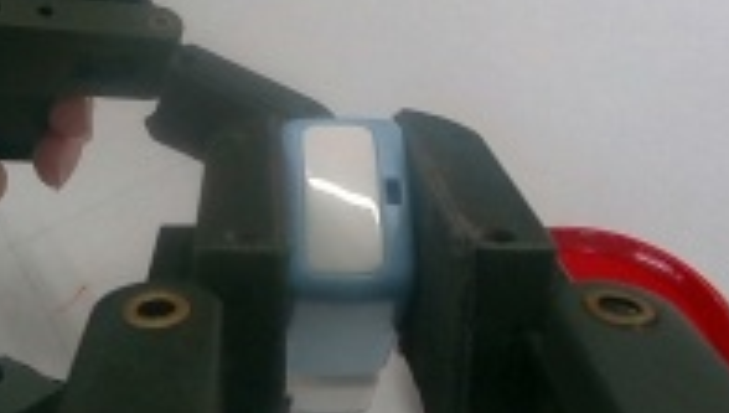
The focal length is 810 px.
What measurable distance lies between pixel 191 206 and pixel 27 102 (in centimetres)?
13.1

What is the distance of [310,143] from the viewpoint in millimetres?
95

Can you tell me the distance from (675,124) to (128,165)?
200mm

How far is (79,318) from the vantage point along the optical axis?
0.251 meters

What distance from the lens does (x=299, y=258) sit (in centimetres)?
8.7

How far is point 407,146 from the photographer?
0.310ft

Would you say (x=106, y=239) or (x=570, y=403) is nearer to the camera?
(x=570, y=403)

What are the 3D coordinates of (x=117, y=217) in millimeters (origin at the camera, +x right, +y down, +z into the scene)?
(-90, 4, 286)

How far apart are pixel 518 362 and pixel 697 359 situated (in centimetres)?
1.6

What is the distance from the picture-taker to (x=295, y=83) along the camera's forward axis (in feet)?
1.109

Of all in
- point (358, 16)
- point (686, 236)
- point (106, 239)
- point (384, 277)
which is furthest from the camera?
point (358, 16)

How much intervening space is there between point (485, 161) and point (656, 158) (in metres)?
0.209

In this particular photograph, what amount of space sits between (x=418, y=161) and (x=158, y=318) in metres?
0.036

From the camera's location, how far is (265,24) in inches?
14.90

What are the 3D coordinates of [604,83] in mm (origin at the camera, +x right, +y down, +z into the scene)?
(90, -47, 317)

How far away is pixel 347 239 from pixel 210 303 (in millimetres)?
23

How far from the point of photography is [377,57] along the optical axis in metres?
0.347

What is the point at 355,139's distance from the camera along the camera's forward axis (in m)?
0.095

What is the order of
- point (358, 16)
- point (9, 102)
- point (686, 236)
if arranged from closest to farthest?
point (9, 102), point (686, 236), point (358, 16)

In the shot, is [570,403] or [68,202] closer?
[570,403]

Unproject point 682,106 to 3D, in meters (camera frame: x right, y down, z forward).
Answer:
(0.112, -0.037, 0.302)

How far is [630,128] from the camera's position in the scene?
295 millimetres

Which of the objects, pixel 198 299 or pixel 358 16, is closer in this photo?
pixel 198 299
